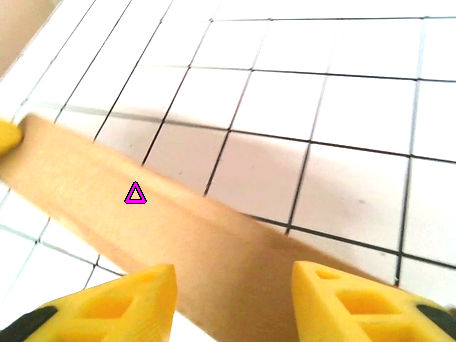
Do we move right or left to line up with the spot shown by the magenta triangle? left
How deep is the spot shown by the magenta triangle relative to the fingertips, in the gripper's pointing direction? 6.6 cm
